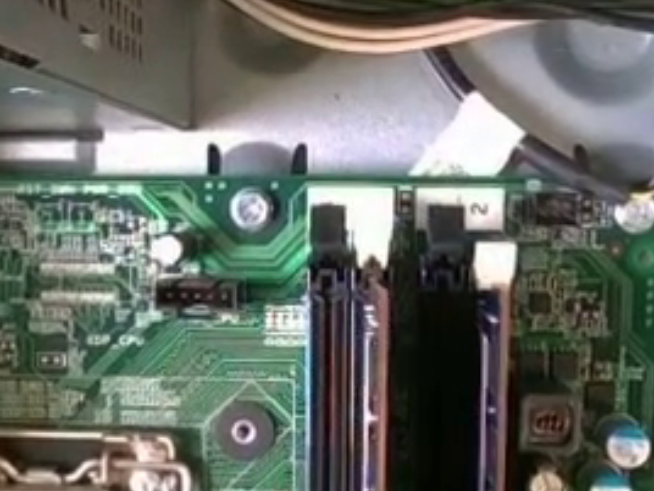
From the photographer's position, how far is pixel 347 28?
17.9 cm

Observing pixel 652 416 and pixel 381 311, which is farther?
pixel 652 416

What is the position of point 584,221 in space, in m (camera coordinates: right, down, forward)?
(0.048, -0.004, 0.183)

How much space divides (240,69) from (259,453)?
0.08 m

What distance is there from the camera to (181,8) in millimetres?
185

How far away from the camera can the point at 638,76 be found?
0.19m

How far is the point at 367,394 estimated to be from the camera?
16.3 cm

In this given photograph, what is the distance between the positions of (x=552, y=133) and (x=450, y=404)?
0.06 metres

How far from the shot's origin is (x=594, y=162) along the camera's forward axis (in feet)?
0.63

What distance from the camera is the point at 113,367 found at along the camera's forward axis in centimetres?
18.8

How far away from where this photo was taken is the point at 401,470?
0.532ft

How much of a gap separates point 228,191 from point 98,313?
0.115ft

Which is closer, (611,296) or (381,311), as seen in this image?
(381,311)

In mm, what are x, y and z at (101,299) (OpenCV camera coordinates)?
(-44, 11, 188)

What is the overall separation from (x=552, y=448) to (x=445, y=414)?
0.03 metres

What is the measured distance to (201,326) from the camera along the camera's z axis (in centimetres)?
18.7
